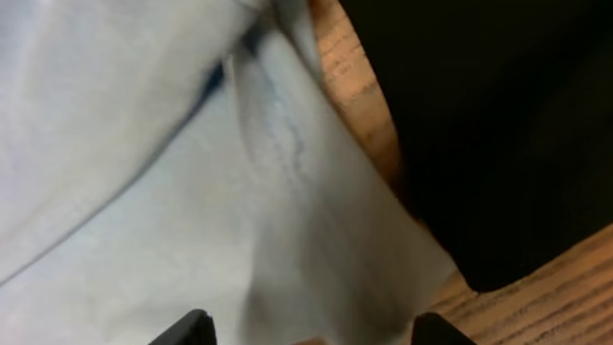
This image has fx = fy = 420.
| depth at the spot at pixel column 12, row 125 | 145 mm |
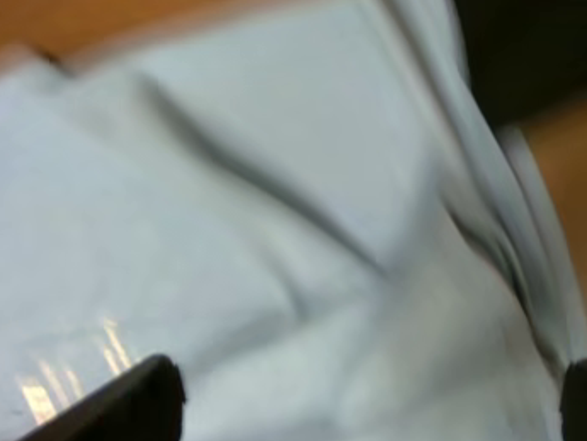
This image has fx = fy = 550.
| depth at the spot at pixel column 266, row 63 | 226 mm |
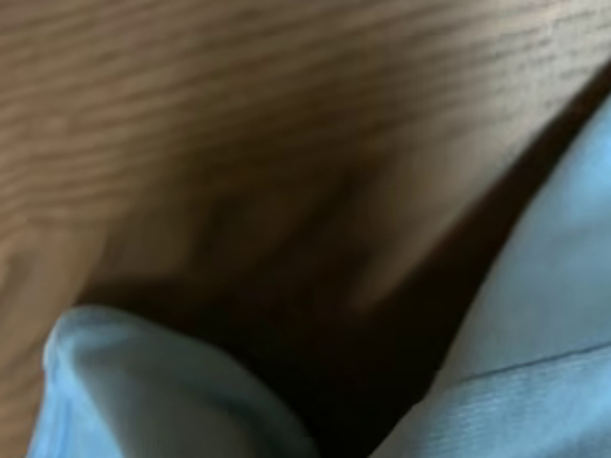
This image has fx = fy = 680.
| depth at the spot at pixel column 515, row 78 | 153 mm |
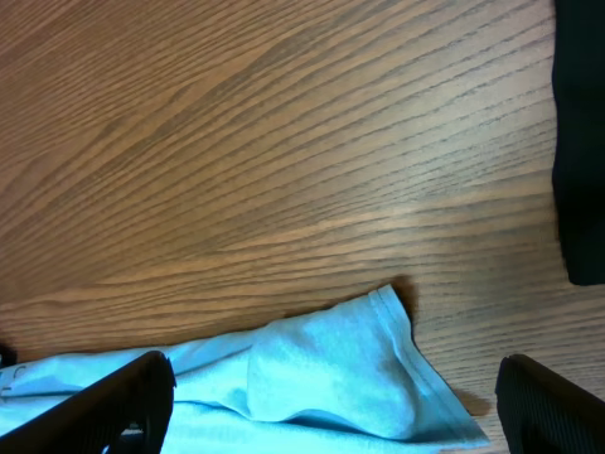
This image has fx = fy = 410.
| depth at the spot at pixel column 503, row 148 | 217 mm |
